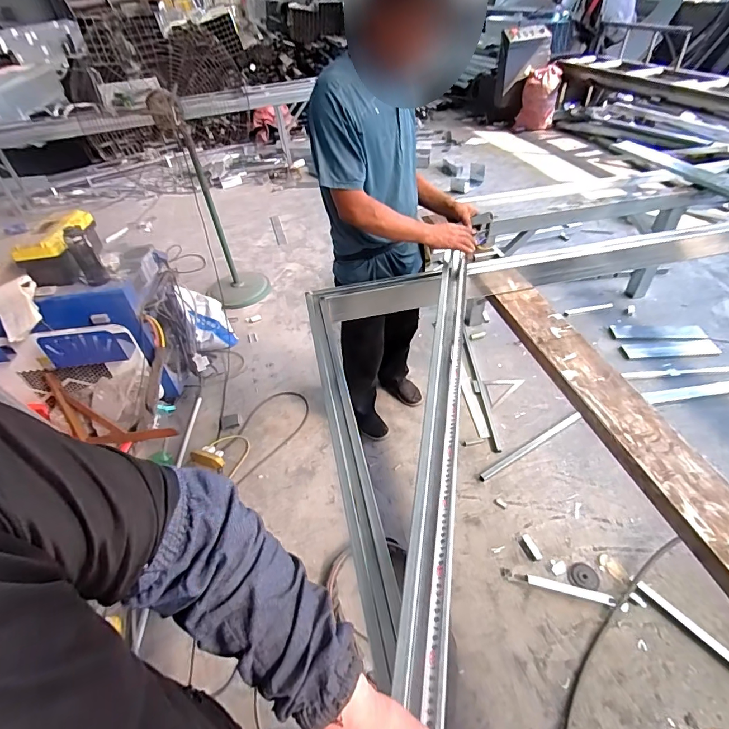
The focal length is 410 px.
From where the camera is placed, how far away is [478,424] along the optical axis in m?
1.833

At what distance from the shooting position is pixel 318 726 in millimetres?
369

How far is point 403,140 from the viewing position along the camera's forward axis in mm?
1154

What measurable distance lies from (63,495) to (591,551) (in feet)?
5.264

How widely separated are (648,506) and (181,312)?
2.126 m

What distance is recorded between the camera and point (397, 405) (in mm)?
1918

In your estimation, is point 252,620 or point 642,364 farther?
point 642,364

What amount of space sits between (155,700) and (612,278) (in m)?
2.850

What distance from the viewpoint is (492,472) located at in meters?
1.654

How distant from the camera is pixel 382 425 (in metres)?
1.804

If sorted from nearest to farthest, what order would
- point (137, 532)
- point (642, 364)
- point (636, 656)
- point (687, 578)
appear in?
point (137, 532) < point (636, 656) < point (687, 578) < point (642, 364)

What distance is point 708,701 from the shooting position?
112.2 centimetres

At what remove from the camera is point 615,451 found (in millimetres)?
958

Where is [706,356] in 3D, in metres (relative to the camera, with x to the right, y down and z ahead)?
(1.665, -0.039, 2.007)

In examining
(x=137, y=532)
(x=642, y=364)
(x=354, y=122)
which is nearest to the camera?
(x=137, y=532)

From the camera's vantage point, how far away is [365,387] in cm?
169.7

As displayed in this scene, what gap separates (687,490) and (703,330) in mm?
1755

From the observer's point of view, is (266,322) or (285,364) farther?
(266,322)

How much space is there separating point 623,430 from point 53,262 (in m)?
1.893

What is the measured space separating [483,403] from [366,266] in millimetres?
954

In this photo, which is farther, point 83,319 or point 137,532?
point 83,319

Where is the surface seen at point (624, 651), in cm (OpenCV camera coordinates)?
(75.7, 83.5, 119.9)

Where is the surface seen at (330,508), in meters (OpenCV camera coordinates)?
(-0.132, 0.555, 1.588)
